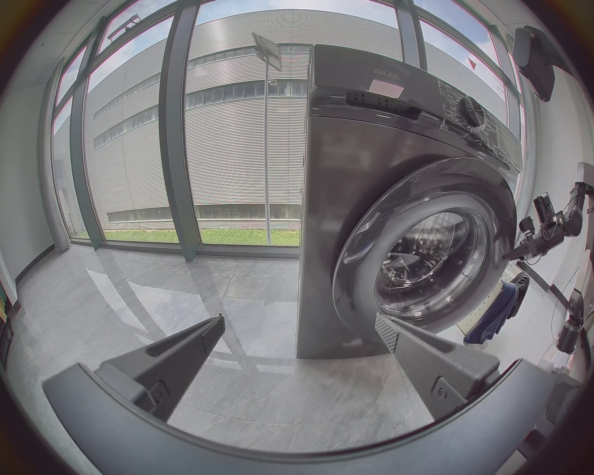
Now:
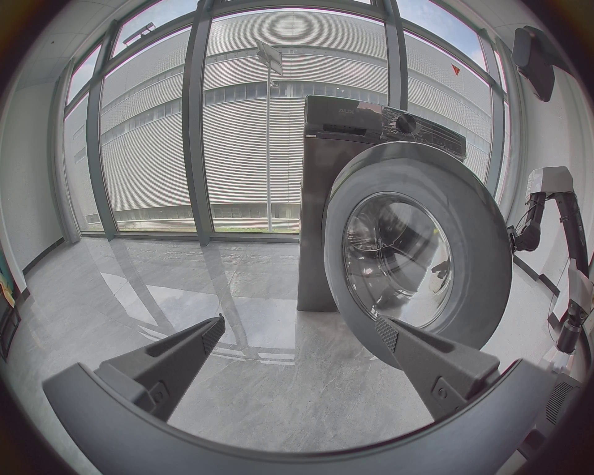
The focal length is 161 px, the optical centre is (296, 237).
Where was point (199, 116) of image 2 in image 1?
[180, 114]
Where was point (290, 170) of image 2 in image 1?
[289, 170]
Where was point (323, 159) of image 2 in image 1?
[343, 160]
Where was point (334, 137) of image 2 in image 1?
[364, 119]
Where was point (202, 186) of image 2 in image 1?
[185, 195]
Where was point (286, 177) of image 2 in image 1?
[285, 177]
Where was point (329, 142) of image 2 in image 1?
[354, 127]
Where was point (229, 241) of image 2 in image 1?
[219, 256]
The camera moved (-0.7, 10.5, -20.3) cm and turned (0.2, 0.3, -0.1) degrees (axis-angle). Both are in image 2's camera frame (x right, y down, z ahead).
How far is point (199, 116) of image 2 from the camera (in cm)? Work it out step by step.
Same point in image 1: (180, 114)
Lens distortion: too large to triangulate
Depth by eye ≈ 90.7 cm
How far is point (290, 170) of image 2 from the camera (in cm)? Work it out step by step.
Same point in image 1: (289, 170)
Lens distortion: small
Without the rotation = (289, 170) rotated by (-0.2, -0.3, 0.1) degrees = (288, 171)
Disparity in x = 288 - 290 = -2 px, too small to triangulate
Depth by eye ≈ 114.3 cm
